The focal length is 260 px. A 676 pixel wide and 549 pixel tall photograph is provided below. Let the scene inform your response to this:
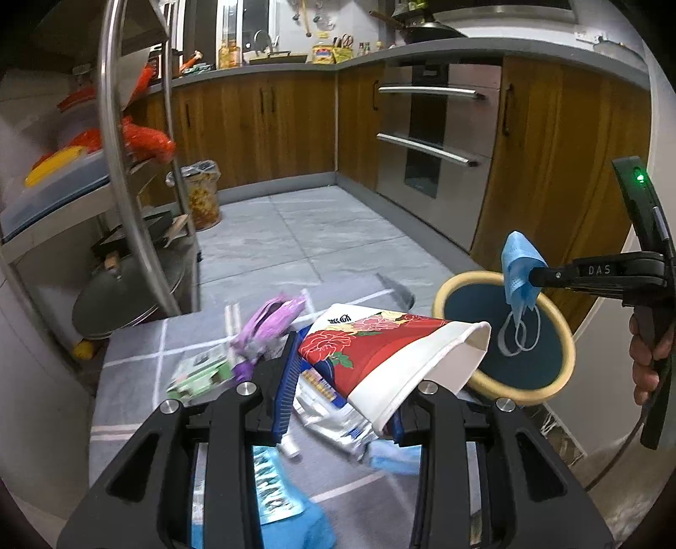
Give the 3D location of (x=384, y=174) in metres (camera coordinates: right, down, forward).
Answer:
(0.223, -0.460, 1.095)

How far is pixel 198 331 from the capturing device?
35.3cm

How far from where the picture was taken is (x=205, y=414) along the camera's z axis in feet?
0.222

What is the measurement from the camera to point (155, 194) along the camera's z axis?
116.1cm

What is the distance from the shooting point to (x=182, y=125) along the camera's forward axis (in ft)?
3.338

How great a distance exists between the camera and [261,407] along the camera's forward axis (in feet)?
0.233

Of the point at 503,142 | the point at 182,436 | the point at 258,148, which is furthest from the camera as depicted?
the point at 258,148

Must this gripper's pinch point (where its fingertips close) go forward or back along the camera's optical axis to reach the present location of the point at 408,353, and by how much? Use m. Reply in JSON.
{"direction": "back", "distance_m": 0.046}

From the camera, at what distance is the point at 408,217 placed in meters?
1.028

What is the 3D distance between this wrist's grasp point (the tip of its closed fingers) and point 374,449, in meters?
0.164

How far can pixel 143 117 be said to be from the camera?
0.881 m

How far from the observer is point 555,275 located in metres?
0.166

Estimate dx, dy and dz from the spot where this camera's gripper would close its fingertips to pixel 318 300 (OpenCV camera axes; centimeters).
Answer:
(-2.6, 0.4, 28.3)

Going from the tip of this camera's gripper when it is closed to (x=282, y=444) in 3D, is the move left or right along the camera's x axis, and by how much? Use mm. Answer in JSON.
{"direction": "left", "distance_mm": 52}

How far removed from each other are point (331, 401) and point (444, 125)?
83.5 cm

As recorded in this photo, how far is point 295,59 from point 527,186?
4.237 ft

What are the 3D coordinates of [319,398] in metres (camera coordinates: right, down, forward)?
(-0.017, 0.132, 0.259)

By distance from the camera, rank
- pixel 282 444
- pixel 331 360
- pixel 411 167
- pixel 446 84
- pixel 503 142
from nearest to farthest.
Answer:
1. pixel 331 360
2. pixel 282 444
3. pixel 503 142
4. pixel 446 84
5. pixel 411 167

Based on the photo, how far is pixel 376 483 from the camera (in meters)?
0.195

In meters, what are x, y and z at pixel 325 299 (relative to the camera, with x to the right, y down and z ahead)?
(-0.016, 0.036, 0.416)

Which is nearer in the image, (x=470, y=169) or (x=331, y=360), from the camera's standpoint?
(x=331, y=360)

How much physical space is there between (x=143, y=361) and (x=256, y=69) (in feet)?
4.561

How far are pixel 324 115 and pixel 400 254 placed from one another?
3.208 ft

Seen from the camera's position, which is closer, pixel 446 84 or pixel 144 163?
pixel 144 163

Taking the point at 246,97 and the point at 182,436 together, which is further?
the point at 246,97

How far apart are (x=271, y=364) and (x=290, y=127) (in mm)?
1490

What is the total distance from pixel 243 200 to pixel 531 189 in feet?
4.633
